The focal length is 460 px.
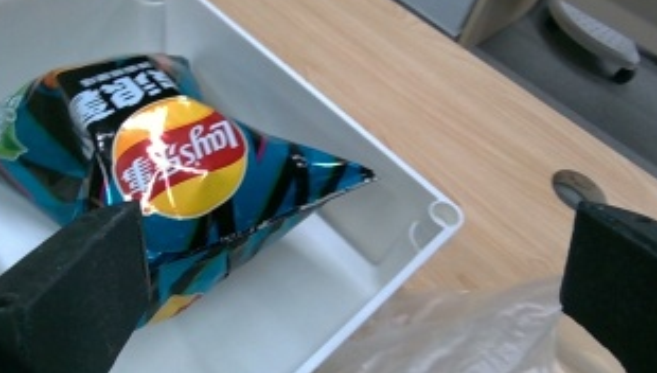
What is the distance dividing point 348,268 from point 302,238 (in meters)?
0.036

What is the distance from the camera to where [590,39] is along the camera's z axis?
5.241ft

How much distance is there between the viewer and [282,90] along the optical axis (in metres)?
0.293

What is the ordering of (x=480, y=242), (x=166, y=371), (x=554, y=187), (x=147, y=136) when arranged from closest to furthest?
1. (x=147, y=136)
2. (x=166, y=371)
3. (x=480, y=242)
4. (x=554, y=187)

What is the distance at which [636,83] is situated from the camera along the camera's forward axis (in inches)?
67.34

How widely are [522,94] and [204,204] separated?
37.7 cm

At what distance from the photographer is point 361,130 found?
0.865 ft

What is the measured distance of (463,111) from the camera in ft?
1.398

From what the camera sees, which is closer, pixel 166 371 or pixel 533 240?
pixel 166 371

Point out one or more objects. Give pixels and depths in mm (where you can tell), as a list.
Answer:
- dark round grommet (575, 189): 396 mm
- blue chip bag (153, 172): 186 mm
- white tray (418, 238)

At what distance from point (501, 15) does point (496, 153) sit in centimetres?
138.8

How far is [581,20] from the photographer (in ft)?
5.327

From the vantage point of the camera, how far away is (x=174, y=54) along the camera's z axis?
362 millimetres

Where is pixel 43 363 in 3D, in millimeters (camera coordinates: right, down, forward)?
(-38, 24, 60)

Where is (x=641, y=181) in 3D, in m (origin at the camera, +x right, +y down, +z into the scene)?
(0.282, -0.005, 0.422)

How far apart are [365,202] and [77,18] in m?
0.236

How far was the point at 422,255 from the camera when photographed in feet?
0.730

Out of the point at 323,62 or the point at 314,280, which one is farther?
the point at 323,62
